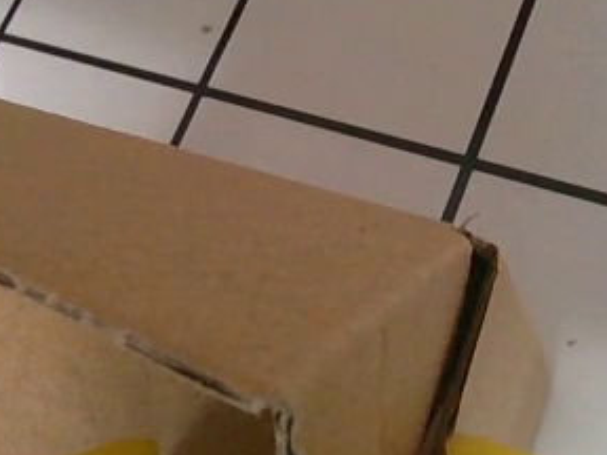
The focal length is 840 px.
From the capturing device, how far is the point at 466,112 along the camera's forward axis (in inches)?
10.42

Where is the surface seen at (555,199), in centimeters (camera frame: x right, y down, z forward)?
(7.4, -0.9, 24.8)

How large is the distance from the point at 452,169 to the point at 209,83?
0.094 m

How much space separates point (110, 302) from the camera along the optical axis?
0.076 metres

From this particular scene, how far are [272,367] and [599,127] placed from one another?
20.9cm

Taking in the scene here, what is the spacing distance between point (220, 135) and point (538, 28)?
0.111 meters

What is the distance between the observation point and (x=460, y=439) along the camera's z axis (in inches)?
3.55

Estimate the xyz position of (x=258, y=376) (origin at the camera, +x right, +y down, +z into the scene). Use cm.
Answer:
(-0.4, 1.2, 6.6)

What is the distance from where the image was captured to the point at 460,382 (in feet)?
0.318

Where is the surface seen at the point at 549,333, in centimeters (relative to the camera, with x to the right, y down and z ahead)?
(6.8, 2.9, 23.7)

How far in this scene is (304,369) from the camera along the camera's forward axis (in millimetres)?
68

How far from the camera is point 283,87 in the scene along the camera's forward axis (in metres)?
0.287

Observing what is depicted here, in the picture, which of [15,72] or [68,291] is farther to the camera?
[15,72]

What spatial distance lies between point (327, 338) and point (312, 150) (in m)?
0.206

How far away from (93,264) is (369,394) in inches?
1.17

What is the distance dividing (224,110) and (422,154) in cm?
7.3

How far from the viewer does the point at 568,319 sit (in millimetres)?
236

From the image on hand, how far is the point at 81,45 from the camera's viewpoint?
0.319 m

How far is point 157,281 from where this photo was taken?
81mm
